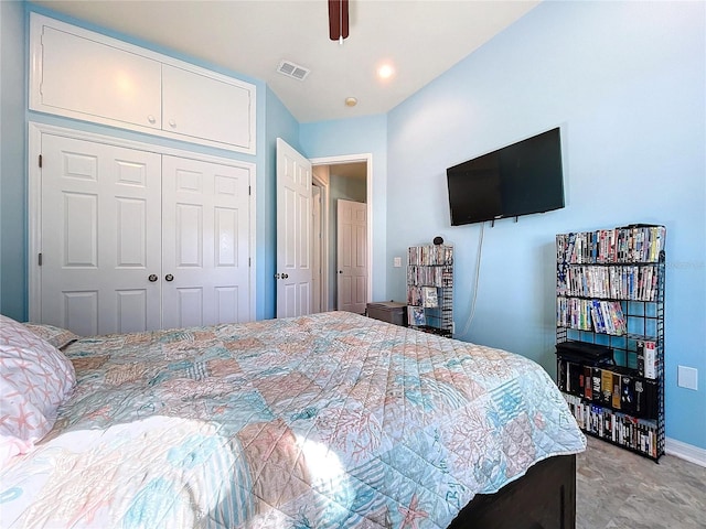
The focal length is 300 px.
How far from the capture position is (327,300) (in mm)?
4938

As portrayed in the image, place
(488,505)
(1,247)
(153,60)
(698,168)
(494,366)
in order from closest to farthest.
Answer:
(488,505), (494,366), (698,168), (1,247), (153,60)

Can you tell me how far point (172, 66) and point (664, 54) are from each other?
344 cm

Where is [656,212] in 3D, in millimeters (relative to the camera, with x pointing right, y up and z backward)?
(1689, 291, -1665)

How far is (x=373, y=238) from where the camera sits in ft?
12.1

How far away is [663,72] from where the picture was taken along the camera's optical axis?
1650 millimetres

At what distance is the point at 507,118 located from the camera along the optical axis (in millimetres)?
2432

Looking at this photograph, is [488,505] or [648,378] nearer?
[488,505]

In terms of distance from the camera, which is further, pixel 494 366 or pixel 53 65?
pixel 53 65

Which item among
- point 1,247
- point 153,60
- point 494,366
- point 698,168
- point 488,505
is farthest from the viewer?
point 153,60

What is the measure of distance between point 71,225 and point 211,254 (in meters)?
0.98

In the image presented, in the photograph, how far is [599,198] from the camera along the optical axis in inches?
74.9

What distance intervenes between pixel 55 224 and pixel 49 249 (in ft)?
0.62

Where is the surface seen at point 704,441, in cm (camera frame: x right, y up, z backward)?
(177, -89, -151)

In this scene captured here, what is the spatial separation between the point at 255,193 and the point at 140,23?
1482mm

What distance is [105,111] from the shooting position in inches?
91.4

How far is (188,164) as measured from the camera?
268cm

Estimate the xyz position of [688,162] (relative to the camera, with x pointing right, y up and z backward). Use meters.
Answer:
(1.76, 0.53, -1.57)

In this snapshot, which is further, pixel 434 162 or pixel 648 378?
pixel 434 162

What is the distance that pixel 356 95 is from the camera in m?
3.25

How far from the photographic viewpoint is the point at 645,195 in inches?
67.2

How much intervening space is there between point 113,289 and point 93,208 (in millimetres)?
639

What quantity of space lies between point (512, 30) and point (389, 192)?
70.0 inches
